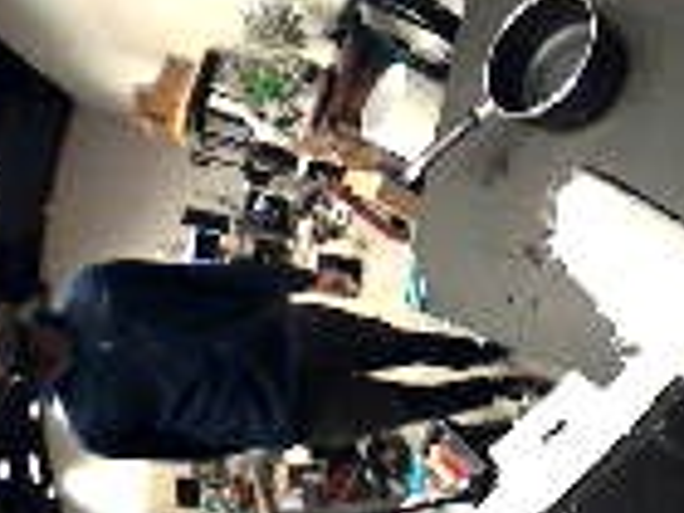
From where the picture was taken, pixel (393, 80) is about 1.3 m away.
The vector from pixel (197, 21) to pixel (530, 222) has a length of 1.8 m.
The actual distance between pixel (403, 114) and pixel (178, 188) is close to 4.3 m.
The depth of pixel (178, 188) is 4.8 m.
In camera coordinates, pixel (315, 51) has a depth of 1.4 m.
